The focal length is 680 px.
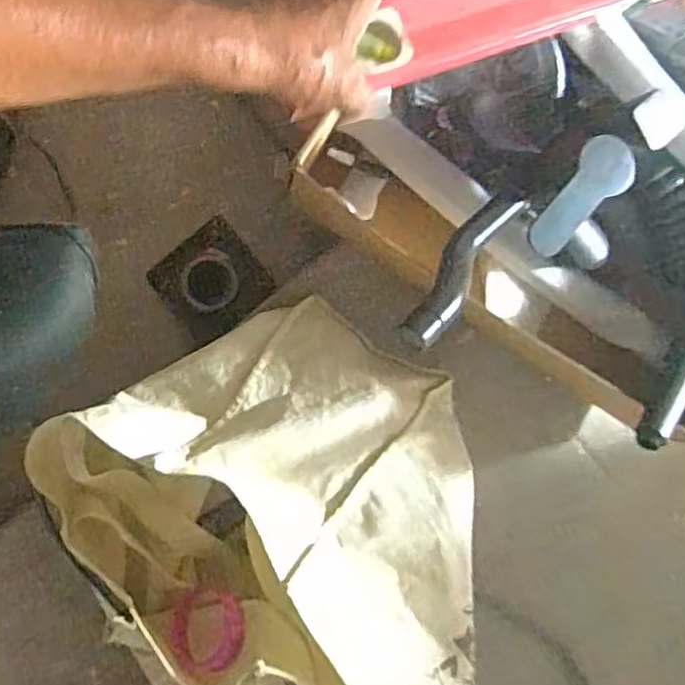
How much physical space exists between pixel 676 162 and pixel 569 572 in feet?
1.18

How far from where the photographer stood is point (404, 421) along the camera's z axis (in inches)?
22.93

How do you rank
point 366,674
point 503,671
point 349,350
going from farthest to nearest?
point 503,671
point 349,350
point 366,674

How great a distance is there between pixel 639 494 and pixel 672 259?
209mm

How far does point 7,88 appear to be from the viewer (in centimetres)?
31.1

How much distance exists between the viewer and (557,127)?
22.82 inches

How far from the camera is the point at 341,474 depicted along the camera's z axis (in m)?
0.58

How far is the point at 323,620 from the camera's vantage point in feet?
1.73

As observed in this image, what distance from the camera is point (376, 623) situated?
21.28 inches

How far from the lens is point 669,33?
0.57 m

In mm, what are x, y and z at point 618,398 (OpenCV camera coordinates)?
(226, 39, 661)

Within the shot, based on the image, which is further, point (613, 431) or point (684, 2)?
point (613, 431)

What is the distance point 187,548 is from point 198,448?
8.2cm

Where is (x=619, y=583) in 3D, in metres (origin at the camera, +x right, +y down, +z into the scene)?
(0.224, 0.195, 0.688)

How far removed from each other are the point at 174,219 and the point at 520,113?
1.147 ft

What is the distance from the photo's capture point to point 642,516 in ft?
2.26

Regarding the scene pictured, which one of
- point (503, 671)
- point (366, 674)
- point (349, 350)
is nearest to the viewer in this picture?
point (366, 674)

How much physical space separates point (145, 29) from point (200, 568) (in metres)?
0.42

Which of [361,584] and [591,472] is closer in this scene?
[361,584]

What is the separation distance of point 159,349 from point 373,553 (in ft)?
0.91

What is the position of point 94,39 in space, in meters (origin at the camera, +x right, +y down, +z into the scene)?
(-0.127, -0.156, 0.317)

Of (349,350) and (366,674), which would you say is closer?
(366,674)

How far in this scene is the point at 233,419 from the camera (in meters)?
0.57
